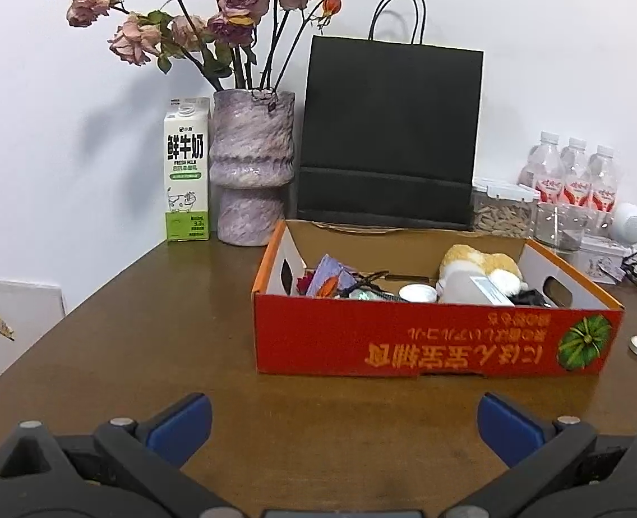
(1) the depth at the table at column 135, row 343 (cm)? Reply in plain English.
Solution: Approximately 36.6 centimetres.
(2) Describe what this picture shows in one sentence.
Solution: Two dark gripper parts with blue pads reach in over a brown table holding an open cardboard box of assorted items, with a carton, a vase of flowers, a paper bag, and some bottles behind it.
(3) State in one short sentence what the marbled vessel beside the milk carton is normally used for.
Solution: It is a vase, normally used for holding flowers.
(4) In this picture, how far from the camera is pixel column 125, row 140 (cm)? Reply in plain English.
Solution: I'd estimate 73.7 centimetres.
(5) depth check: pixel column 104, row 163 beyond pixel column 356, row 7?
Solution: Yes.
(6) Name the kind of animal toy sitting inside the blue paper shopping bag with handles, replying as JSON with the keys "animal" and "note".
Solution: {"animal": null, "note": "The paper shopping bag is black, not blue, and no toy can be seen inside it."}
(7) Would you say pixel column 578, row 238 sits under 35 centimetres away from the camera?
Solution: No.
